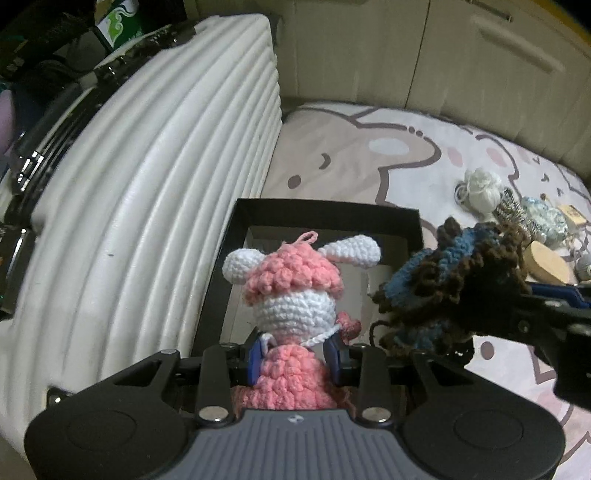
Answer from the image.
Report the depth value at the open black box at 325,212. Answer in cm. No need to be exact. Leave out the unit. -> 26
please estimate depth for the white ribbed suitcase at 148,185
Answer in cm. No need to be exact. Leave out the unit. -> 13
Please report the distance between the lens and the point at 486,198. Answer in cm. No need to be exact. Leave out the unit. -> 28
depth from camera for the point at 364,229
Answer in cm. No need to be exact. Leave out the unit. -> 27
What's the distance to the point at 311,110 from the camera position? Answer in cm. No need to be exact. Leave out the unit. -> 41
